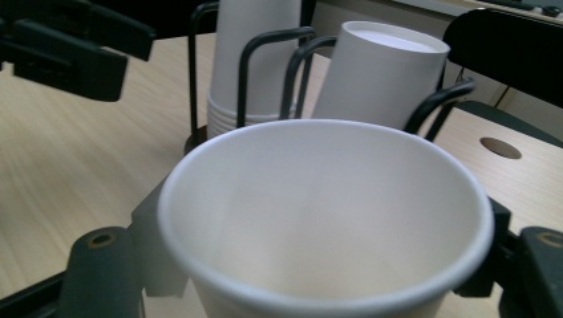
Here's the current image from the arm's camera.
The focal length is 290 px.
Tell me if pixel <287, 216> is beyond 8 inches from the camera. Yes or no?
No
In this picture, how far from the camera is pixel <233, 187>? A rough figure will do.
9 centimeters
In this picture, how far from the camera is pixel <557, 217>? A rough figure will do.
28 centimeters
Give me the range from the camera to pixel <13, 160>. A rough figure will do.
24 centimeters
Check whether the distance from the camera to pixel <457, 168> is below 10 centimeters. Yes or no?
Yes
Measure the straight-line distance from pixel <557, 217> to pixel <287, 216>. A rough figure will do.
32 centimeters
